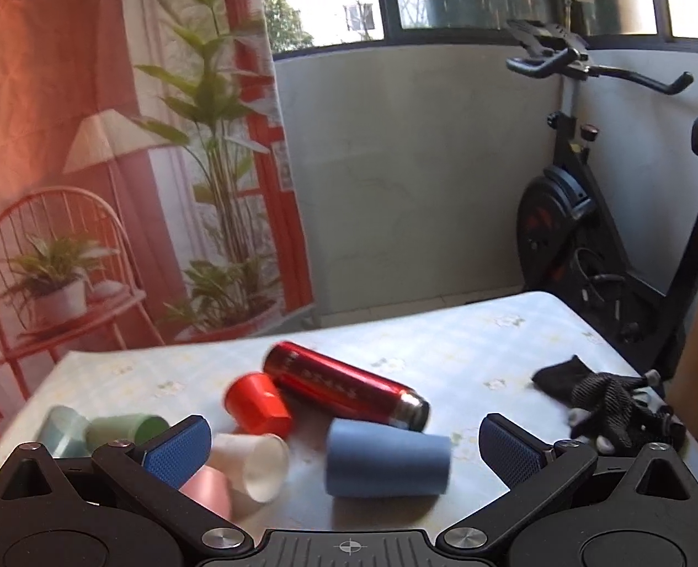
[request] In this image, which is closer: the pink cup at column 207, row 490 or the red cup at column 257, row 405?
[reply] The pink cup
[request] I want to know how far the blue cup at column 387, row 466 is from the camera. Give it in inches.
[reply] 12.1 in
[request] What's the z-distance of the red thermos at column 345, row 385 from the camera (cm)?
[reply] 40.8 cm
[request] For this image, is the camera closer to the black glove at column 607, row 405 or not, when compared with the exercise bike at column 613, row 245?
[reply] Yes
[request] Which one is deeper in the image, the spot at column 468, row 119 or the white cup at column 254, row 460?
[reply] The spot at column 468, row 119
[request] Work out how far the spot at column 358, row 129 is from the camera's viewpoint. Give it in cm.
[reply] 135.3 cm
